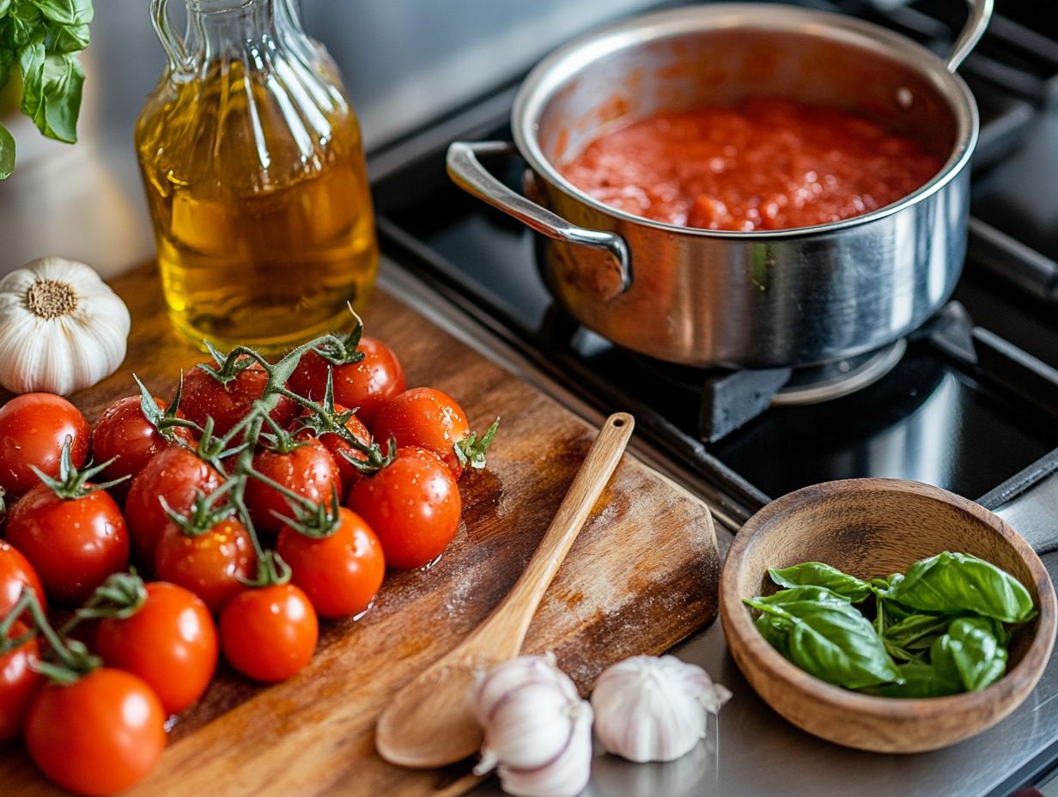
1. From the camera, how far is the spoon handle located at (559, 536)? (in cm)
82.2cm.
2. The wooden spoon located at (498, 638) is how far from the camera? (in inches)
Close to 30.7in.
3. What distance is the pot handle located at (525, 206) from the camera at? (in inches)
Roughly 34.2in from the viewpoint.
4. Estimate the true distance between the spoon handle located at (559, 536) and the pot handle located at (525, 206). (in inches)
They're about 5.9in apart.
